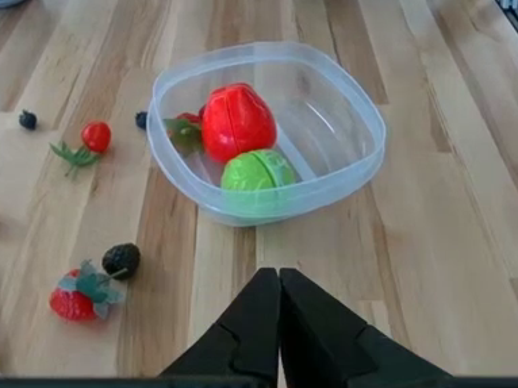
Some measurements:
Counting objects from the left edge of the photo, would the green ball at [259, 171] be counted before the red fruit at [96, 134]? No.
With x increasing to the right across the image, is the x-coordinate of the green ball less than that of the red fruit at [96, 134]? No.
